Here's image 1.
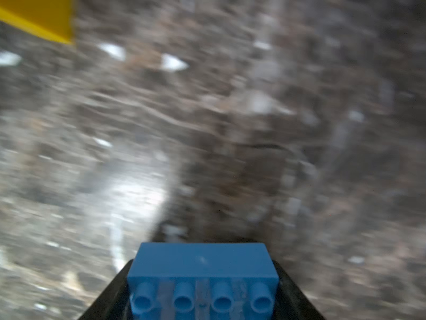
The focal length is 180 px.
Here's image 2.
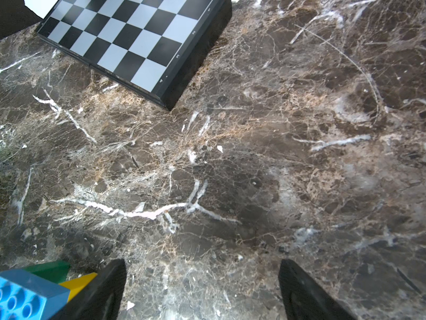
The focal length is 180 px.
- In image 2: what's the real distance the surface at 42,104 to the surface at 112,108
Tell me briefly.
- roughly 13.4 cm
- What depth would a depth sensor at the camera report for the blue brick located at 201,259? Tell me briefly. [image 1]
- Approximately 8.0 cm.
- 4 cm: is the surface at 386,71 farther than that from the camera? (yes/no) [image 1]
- Yes
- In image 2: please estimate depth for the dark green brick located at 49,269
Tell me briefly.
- It's roughly 16.4 cm from the lens.
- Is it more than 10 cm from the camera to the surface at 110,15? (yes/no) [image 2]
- Yes
